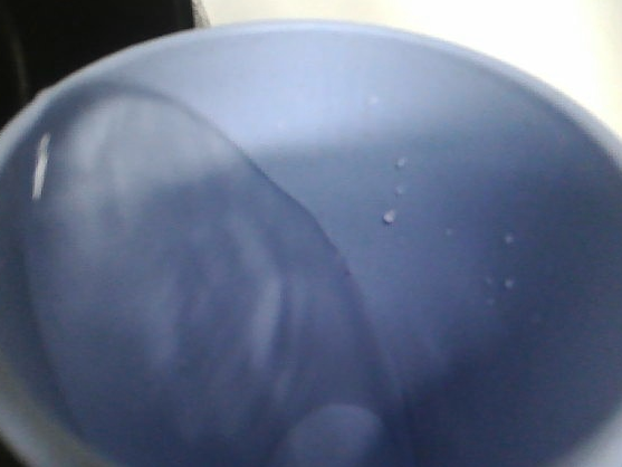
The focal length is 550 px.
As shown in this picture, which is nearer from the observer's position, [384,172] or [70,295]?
[70,295]

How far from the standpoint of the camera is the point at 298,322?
4.55 inches

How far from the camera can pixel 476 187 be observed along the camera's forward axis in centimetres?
9.5

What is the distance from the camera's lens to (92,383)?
0.277 feet

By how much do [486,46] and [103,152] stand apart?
270 millimetres

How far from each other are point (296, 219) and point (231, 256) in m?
0.01

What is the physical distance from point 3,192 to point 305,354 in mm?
66

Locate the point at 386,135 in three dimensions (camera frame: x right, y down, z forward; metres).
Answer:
(0.014, -0.018, 0.103)

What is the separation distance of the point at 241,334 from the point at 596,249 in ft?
0.23

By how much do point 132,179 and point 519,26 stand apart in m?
0.27

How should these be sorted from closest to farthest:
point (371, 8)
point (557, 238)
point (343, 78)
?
point (557, 238), point (343, 78), point (371, 8)

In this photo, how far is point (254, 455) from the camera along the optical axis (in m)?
0.11

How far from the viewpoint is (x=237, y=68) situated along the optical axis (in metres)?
0.10

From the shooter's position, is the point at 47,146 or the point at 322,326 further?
the point at 322,326

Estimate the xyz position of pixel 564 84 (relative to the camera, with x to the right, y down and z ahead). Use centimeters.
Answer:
(13.5, -8.0, 29.5)

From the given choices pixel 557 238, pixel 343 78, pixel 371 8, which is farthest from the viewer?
pixel 371 8

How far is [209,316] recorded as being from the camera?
10.9cm

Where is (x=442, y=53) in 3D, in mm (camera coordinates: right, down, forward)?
(22, -30, 91)

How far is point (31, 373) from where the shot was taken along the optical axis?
0.07 m

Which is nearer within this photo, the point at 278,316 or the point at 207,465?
the point at 207,465

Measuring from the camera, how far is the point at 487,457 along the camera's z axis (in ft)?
0.23

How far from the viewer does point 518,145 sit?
0.08m

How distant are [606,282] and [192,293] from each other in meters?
0.07
